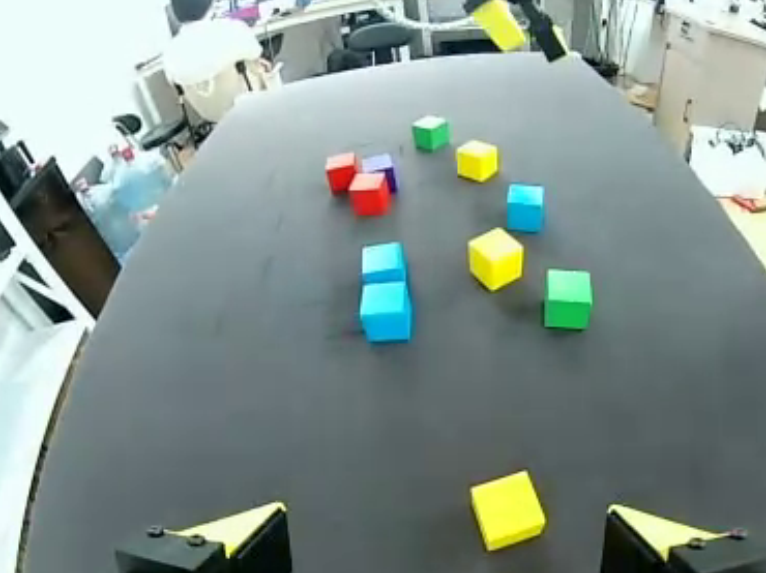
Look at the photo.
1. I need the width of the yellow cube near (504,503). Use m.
0.032 metres.
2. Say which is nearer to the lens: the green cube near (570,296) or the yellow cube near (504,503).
The yellow cube.
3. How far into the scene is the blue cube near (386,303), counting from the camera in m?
0.290 metres.
